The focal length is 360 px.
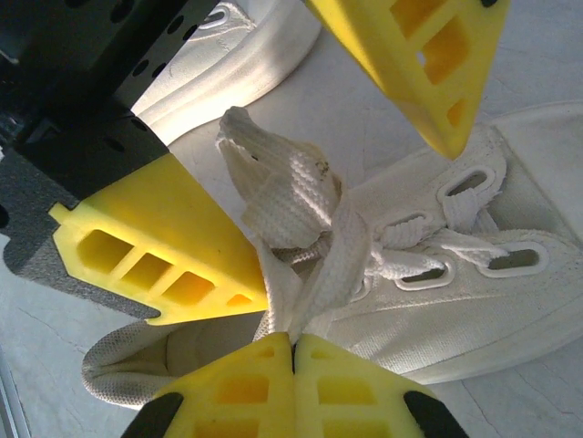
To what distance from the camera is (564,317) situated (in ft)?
0.42

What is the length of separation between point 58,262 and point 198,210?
0.129 feet

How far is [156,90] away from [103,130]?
0.16 meters

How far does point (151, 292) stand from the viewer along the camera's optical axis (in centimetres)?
9.1

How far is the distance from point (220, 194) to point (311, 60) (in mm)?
117

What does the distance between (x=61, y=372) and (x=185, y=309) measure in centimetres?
23.3

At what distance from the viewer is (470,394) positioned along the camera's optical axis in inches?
6.43

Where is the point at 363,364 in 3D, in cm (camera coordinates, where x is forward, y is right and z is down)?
(7.4, 1.6, 3.0)

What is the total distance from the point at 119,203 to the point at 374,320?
0.10 m

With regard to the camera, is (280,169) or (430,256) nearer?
(280,169)

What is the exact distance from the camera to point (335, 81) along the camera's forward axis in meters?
0.24

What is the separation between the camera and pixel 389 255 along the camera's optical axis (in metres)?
0.13

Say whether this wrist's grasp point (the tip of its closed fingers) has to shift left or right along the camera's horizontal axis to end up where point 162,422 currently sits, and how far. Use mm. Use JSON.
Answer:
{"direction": "left", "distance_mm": 21}

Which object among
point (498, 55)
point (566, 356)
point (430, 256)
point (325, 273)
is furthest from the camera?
point (498, 55)

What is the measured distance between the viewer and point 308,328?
96 millimetres

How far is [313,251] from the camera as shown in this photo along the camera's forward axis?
0.354 feet

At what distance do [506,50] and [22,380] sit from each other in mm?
406

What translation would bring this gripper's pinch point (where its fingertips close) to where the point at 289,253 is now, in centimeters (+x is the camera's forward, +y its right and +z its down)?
(1.7, -0.1, -2.5)

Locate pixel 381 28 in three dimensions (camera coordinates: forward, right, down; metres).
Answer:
(0.068, 0.018, -0.037)

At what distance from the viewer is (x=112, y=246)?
3.43 inches

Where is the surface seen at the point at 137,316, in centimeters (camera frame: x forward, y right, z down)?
(9.5, -4.0, 2.6)

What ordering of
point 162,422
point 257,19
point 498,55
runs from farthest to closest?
point 257,19 > point 498,55 > point 162,422

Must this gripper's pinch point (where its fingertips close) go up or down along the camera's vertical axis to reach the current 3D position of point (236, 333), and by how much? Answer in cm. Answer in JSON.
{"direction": "down", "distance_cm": 3.2}

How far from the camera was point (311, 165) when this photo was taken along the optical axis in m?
0.10

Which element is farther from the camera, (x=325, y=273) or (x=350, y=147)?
(x=350, y=147)

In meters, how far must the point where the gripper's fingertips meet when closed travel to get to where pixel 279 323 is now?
0.01

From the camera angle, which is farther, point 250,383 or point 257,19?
point 257,19
